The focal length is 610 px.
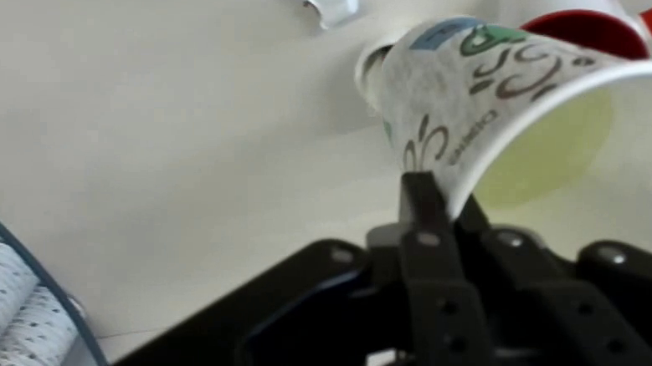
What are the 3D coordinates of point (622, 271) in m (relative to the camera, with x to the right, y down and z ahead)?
(0.055, 0.017, 0.116)

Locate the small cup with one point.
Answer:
(370, 73)

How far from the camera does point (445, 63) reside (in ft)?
0.616

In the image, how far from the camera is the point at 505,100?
150mm

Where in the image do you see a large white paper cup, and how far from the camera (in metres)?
(490,76), 0.164 metres

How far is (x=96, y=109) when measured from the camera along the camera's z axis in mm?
591

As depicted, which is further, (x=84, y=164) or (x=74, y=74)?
(x=84, y=164)

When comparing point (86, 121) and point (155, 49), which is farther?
point (86, 121)

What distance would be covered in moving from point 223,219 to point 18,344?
1.071 feet

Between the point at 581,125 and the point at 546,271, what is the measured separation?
0.104 meters

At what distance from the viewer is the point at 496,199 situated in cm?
22.8

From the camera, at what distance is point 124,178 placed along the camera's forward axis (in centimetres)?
64.9

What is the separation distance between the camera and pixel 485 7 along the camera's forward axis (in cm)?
45.2

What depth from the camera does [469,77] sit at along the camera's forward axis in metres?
0.171

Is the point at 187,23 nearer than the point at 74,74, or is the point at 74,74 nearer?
the point at 187,23

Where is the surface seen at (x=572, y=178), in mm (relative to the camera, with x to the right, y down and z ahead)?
(85, -2, 212)

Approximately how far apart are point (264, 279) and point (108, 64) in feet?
1.617

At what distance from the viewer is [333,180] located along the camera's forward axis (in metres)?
0.596

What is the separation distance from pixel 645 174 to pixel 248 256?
546 mm
